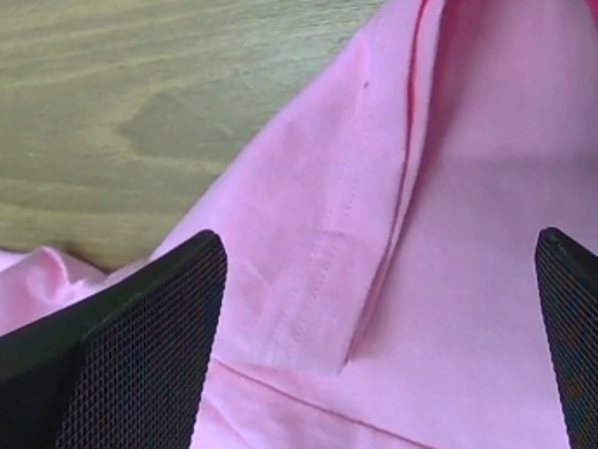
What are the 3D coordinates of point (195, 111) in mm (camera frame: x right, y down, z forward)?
(-35, -39, 237)

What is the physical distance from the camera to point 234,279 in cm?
22.8

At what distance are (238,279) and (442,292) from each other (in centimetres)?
6.6

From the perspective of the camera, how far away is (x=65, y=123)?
268 mm

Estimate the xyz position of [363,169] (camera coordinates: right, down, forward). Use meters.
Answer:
(0.019, -0.017, 0.205)

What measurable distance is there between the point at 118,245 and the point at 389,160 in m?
0.12

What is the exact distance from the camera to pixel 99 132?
0.26 m

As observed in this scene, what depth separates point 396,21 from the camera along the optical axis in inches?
7.21

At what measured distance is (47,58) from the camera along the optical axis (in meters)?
0.26

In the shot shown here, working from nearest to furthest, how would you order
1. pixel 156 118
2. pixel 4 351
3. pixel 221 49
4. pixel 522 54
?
pixel 4 351, pixel 522 54, pixel 221 49, pixel 156 118

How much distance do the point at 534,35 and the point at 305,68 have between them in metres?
0.07

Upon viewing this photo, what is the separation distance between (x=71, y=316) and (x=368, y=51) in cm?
12.2

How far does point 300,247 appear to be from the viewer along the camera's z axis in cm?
21.9

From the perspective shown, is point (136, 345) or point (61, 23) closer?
point (136, 345)

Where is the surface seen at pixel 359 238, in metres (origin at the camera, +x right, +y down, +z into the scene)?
(0.019, 0.004, 0.211)

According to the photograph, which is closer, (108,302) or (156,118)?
(108,302)

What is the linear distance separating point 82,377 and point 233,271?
0.441 feet

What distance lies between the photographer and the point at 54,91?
0.27m

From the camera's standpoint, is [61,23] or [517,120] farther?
[61,23]

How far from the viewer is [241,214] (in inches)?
8.87

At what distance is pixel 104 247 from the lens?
0.28 meters

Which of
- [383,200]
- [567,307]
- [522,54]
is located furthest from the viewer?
[383,200]

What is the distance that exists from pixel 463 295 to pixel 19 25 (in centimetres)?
19.2
